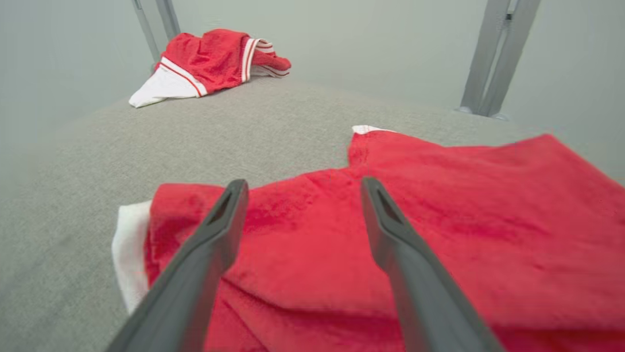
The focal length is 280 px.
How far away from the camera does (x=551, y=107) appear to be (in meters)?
0.54

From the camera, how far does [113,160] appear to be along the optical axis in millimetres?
301

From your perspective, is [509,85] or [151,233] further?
[509,85]

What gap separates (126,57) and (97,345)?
1.02 meters

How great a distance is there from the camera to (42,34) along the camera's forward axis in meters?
0.69

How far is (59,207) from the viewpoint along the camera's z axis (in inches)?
9.95

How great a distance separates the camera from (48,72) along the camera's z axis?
2.390ft

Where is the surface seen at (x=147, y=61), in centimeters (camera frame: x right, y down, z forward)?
(-59.0, -41.1, 95.9)

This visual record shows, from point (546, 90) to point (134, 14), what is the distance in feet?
3.76

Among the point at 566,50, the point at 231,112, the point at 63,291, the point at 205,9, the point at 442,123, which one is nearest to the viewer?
the point at 63,291

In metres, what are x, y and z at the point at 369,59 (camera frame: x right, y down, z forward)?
(0.138, -0.279, 0.674)

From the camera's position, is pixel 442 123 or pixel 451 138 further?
pixel 442 123

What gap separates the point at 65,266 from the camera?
0.673 ft

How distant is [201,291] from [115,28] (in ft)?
3.62

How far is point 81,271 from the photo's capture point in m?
0.20

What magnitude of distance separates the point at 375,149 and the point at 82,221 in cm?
26.5

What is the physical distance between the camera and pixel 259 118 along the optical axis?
34.6 cm

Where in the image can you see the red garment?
[443,206]
